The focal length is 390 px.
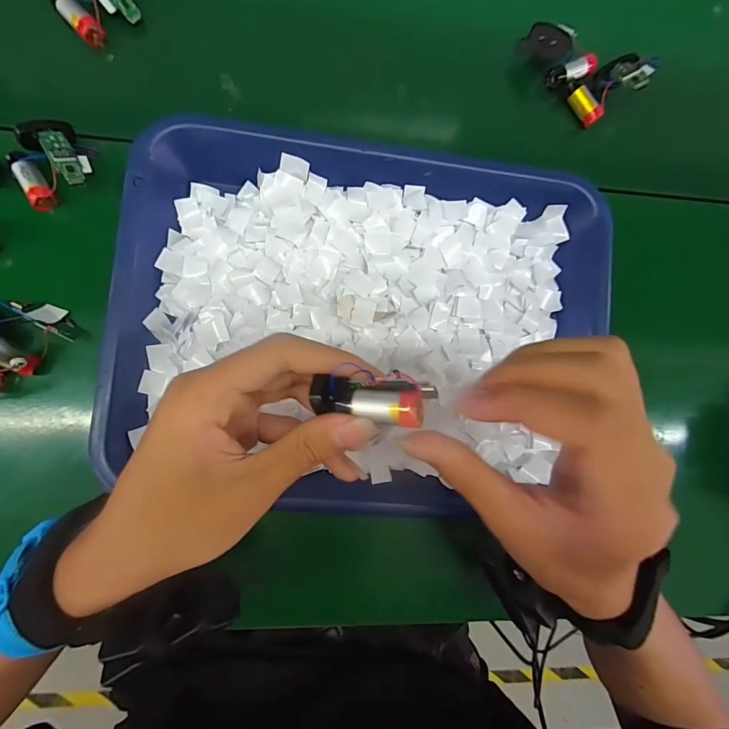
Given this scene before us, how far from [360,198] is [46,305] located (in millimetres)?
230

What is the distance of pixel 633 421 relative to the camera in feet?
0.458

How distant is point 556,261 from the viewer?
12.29 inches

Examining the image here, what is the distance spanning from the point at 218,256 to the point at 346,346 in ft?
0.350

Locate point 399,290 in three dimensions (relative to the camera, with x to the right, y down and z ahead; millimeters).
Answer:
(25, -54, 286)

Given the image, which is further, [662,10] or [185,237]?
[662,10]

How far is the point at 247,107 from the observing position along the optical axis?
1.037 meters

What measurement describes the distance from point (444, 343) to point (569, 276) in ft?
0.372

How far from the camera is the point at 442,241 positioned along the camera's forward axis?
29.6 cm

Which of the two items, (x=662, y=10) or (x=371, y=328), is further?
(x=662, y=10)

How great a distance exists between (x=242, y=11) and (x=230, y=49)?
0.080 meters

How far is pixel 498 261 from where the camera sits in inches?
11.72

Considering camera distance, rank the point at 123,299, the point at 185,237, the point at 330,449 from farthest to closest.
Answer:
the point at 185,237 → the point at 123,299 → the point at 330,449

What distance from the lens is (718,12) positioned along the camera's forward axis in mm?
352

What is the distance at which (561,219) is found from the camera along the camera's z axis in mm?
306

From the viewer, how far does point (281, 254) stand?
0.909 feet

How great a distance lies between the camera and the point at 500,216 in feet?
0.989

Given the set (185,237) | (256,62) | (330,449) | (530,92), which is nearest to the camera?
(330,449)

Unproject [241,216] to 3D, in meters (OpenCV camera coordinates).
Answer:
(-0.087, -0.105, 0.280)

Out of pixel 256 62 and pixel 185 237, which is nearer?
pixel 185 237

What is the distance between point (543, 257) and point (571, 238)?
0.086ft

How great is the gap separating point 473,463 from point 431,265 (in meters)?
0.173

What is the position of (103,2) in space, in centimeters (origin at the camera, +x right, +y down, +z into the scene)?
(-18.4, -25.5, 27.8)
